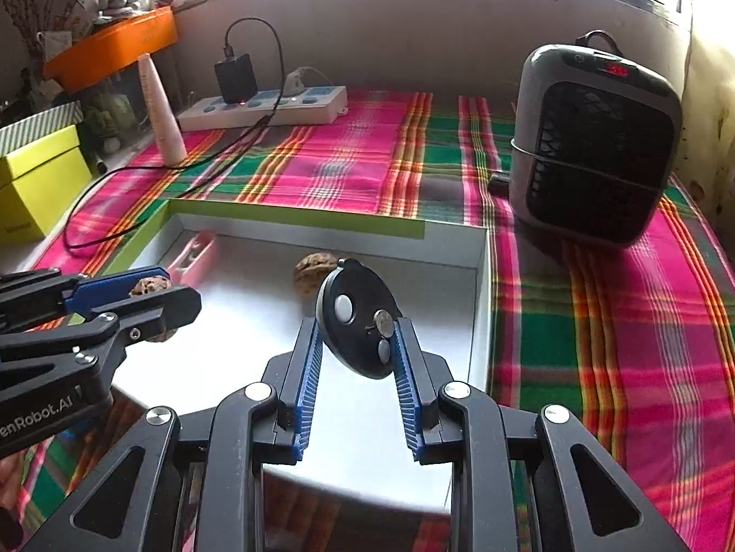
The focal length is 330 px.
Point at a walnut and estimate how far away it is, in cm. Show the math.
Location: (317, 265)
Edge pixels: (296, 290), (327, 252)
Size in pixels = sqrt((327 - 296)^2 + (290 - 252)^2) = 49 px
True size: about 2.8 cm
Distance = focal length * true size / size in pixels = 330 * 2.8 / 49 = 18.9 cm
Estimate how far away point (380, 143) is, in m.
0.335
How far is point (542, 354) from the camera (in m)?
0.155
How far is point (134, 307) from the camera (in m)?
0.112
